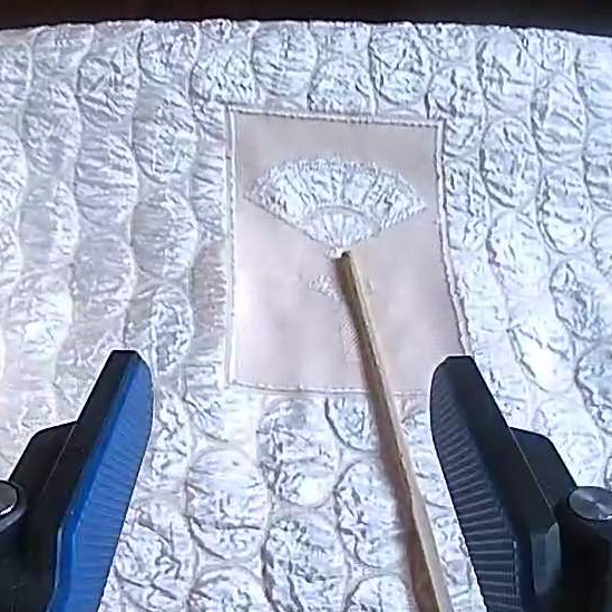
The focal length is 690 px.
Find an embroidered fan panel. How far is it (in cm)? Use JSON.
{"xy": [334, 206], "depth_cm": 32.3}
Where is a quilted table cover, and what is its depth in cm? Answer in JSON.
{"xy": [579, 206], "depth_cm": 32.7}
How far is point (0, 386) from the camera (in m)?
0.27
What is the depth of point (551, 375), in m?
0.28
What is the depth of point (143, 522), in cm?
23.2
